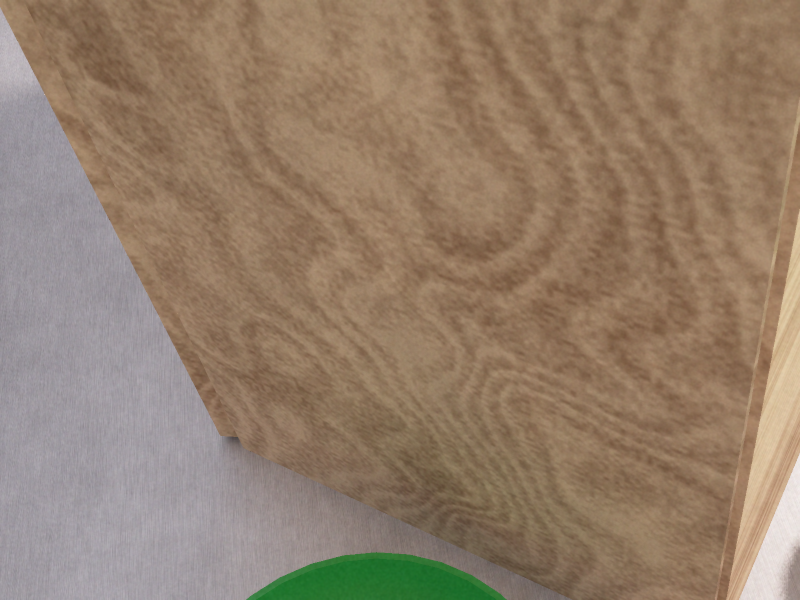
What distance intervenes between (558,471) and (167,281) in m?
0.18

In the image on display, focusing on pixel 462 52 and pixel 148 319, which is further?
pixel 148 319

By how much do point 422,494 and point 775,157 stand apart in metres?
0.29

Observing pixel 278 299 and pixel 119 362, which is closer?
pixel 278 299

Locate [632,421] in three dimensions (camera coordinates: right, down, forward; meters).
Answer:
(0.076, 0.040, 0.373)

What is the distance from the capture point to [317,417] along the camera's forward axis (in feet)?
1.67

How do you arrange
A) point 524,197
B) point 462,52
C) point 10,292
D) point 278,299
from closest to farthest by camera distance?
1. point 462,52
2. point 524,197
3. point 278,299
4. point 10,292

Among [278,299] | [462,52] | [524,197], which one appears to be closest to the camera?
[462,52]

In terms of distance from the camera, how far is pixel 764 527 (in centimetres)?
49.9

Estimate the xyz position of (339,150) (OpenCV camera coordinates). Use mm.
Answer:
(-18, -45, 343)

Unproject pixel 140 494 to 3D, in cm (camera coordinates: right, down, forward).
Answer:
(-13.3, 10.0, 58.4)

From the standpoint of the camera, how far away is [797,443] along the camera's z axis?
510mm

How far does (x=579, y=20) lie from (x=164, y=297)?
29.2 centimetres

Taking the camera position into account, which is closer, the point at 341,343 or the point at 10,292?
the point at 341,343

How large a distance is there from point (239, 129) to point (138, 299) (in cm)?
32.5

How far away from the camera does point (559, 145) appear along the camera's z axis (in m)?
0.29

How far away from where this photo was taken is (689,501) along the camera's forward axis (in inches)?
15.50

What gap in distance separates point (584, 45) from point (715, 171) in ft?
0.14

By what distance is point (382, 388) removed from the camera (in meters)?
0.45

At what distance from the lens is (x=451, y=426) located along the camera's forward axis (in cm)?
44.6

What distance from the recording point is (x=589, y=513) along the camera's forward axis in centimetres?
44.1

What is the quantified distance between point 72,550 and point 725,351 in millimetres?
374

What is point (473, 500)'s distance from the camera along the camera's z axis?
489 mm
